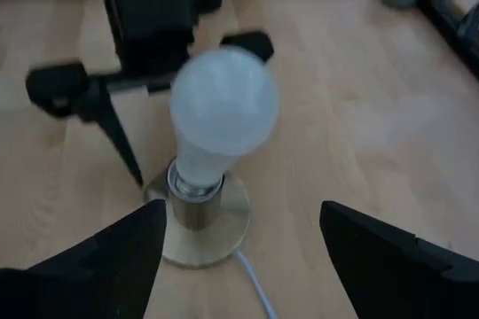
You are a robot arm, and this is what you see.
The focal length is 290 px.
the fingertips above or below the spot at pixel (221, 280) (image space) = above
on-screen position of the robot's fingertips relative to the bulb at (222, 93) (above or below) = below
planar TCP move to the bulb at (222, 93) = left by 7mm and up by 38mm
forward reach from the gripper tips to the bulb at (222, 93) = 43mm
